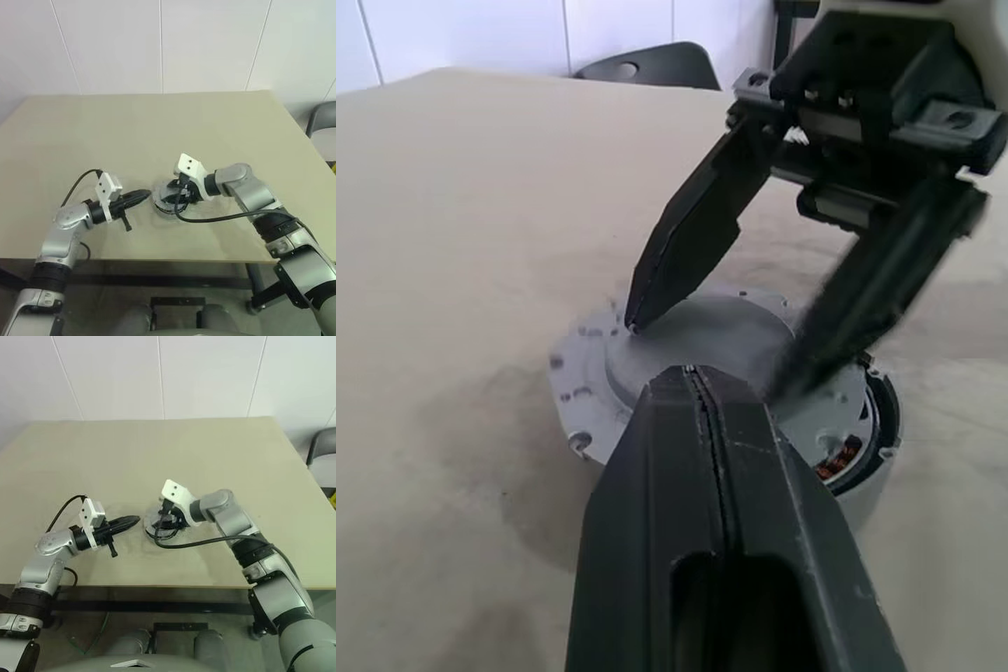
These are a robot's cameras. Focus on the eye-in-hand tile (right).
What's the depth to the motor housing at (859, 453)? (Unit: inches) 5.8 inches from the camera.
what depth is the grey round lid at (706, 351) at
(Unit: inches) Looks like 6.1 inches.
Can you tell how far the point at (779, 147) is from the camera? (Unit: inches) 6.9 inches from the camera.
